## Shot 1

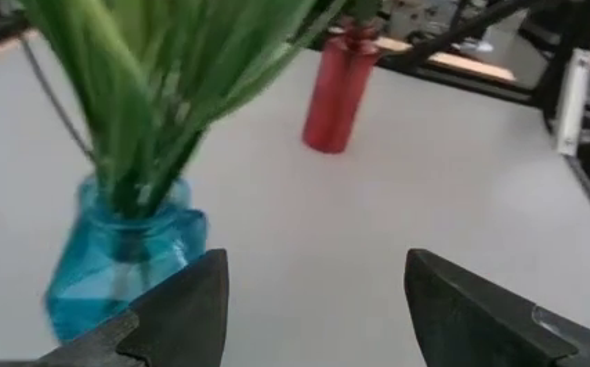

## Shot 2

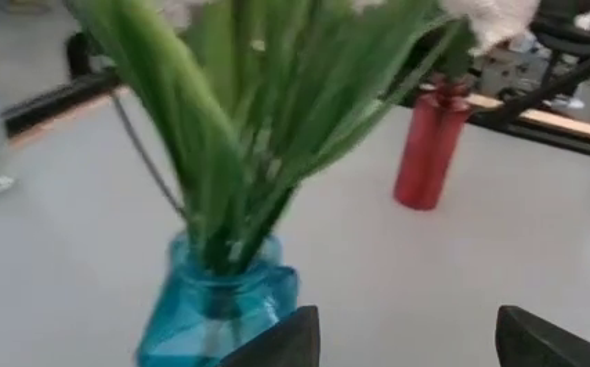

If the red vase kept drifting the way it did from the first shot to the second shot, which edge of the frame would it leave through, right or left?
right
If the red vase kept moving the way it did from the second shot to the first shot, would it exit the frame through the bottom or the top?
the top
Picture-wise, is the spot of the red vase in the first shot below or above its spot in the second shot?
above
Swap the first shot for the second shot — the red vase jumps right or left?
right
